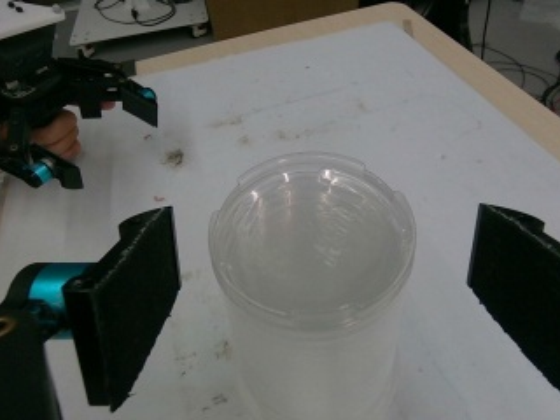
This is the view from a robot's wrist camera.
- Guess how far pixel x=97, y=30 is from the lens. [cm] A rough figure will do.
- 185 cm.
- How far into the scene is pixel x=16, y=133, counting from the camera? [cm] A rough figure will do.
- 28 cm.
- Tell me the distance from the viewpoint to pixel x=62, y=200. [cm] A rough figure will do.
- 37 cm.
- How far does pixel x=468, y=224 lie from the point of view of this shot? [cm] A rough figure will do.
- 31 cm.
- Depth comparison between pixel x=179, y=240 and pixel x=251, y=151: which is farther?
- Pixel x=251, y=151.
